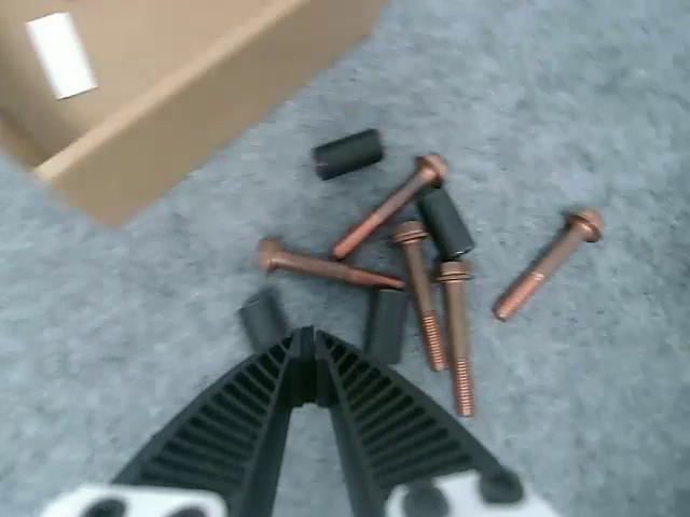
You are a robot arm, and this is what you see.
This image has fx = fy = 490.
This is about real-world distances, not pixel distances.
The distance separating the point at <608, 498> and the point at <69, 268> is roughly 0.28 m.
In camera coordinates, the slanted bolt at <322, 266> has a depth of 0.24 m.
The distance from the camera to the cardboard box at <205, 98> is 0.20 m.
